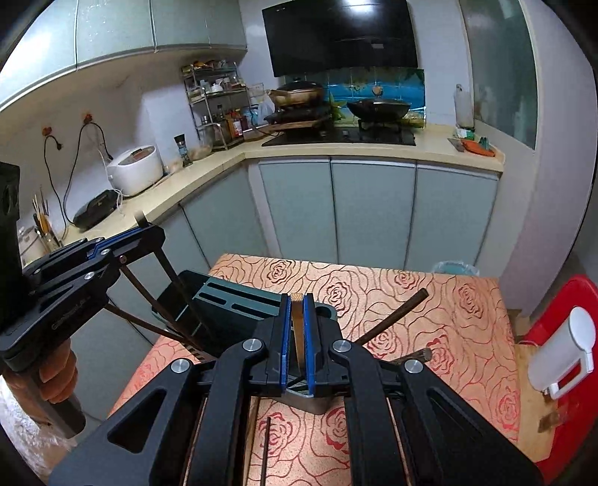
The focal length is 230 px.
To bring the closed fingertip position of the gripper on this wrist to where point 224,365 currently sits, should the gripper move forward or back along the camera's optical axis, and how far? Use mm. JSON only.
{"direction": "back", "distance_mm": 63}

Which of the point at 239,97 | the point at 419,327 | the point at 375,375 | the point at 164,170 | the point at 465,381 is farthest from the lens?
the point at 239,97

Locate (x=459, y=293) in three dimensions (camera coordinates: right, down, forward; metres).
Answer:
(0.310, 0.092, 0.351)

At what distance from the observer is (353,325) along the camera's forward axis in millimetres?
356

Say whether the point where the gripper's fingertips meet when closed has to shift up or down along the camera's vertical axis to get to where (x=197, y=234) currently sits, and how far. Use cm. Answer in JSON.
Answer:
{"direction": "up", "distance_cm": 7.9}

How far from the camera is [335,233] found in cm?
116.5

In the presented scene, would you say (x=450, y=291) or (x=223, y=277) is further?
(x=223, y=277)

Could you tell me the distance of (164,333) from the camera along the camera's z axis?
20.0 cm

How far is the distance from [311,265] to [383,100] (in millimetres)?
856

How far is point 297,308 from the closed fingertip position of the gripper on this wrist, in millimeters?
17

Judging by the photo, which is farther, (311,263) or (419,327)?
(311,263)

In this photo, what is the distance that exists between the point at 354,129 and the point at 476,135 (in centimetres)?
70.1

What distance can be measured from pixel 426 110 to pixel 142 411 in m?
1.52

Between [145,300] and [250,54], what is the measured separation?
1611 millimetres

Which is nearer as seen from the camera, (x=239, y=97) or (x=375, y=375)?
(x=375, y=375)

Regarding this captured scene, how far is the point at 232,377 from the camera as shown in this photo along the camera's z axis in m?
0.06

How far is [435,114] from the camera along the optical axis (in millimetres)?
1012

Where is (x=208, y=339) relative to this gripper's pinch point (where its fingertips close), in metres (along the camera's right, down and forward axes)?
(-0.109, 0.079, 0.121)

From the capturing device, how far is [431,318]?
0.33 m

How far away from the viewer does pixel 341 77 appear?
1103 mm

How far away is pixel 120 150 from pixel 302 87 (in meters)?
1.08

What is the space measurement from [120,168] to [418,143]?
1.33 m

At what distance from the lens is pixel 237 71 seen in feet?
4.01

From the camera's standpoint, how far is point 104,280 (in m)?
0.09

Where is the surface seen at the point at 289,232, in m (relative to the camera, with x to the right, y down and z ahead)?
(-0.041, -0.070, 1.288)

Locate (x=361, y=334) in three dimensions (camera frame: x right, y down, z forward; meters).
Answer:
(0.103, 0.143, 0.339)

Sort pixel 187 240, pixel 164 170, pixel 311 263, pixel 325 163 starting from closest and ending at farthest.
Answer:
pixel 311 263, pixel 187 240, pixel 325 163, pixel 164 170
